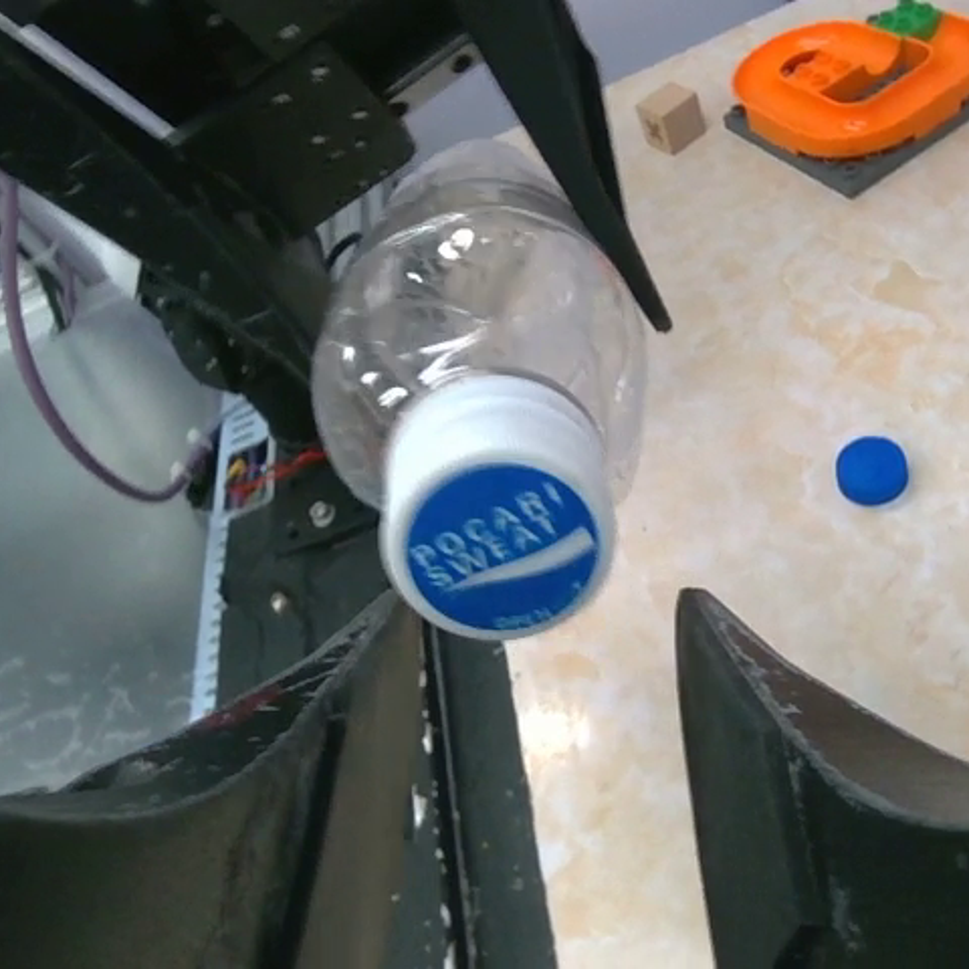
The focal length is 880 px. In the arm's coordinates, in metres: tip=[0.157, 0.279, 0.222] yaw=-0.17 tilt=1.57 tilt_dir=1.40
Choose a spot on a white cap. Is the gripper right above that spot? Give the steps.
White cap: pixel (499, 505)
Spot straight below the gripper: (550, 610)
Error right in the picture ≈ 0.010 m (measured in the arm's xy plane; from this camera angle, the point appears left of the landing spot)
Error up in the picture ≈ -0.015 m (measured in the arm's xy plane; from this camera angle, the point appears above the landing spot)
Picture right, in the arm's axes = (cos(yaw), sin(yaw)) = (cos(-0.17), sin(-0.17)) = (0.986, -0.169)
Picture up, in the arm's axes = (-sin(yaw), cos(yaw)) = (0.169, 0.986)
Move = error right · picture right + error up · picture up = 0.010 · (0.986, -0.169) + (-0.015) · (0.169, 0.986) = (0.007, -0.016) m
Goal = tip + move = (0.157, 0.279) + (0.007, -0.016) = (0.164, 0.263) m
Distance to move = √(0.007² + (-0.016)²) = 0.017 m
Lined up (within 0.02 m)? 0.017 < 0.02, so yes
